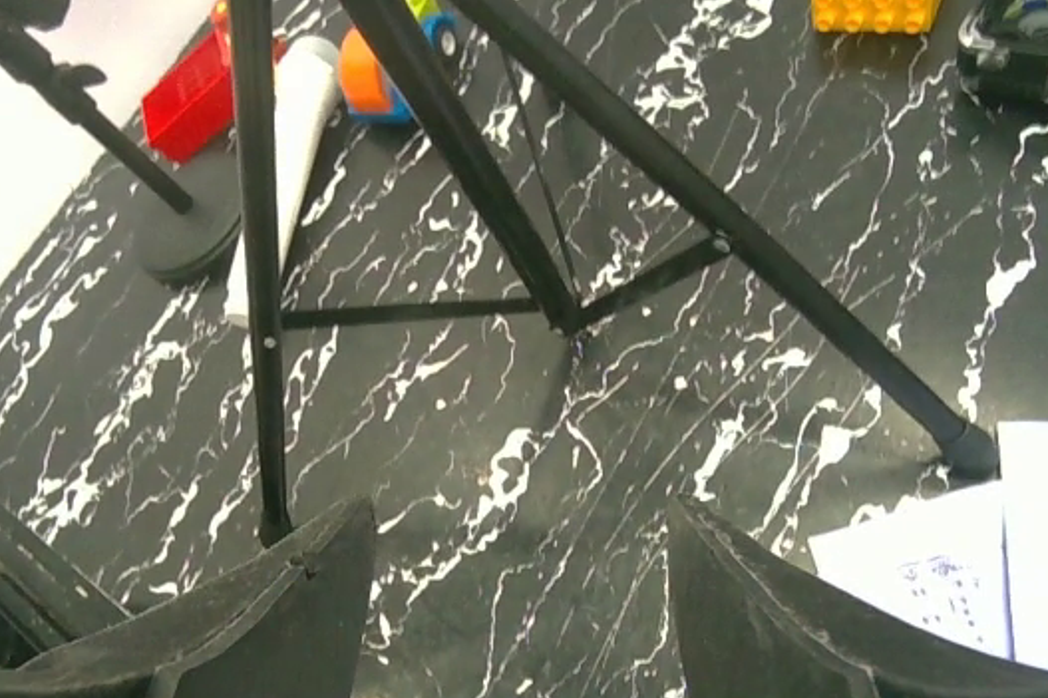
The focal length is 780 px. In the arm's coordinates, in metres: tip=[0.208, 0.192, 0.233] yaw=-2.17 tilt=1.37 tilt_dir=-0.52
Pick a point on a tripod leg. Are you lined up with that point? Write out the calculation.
Tripod leg: pixel (969, 450)
Where the gripper would land if it went straight down: (713, 686)
Offset right in the image ~ 0.116 m
Offset up in the image ~ 0.083 m
Image right, in the arm's axes = (cos(yaw), sin(yaw)) = (cos(-2.17), sin(-2.17)) = (-0.564, -0.826)
Image up, in the arm's axes = (-sin(yaw), cos(yaw)) = (0.826, -0.564)
Move = offset right * image right + offset up * image up = 0.116 * (-0.564, -0.826) + 0.083 * (0.826, -0.564) = (0.003, -0.143) m
Target = tip + move = (0.208, 0.192) + (0.003, -0.143) = (0.211, 0.049) m
Distance to move = sqrt(0.003**2 + (-0.143)**2) = 0.143 m
Lined up (within 0.02 m)? 0.143 >= 0.02, so no
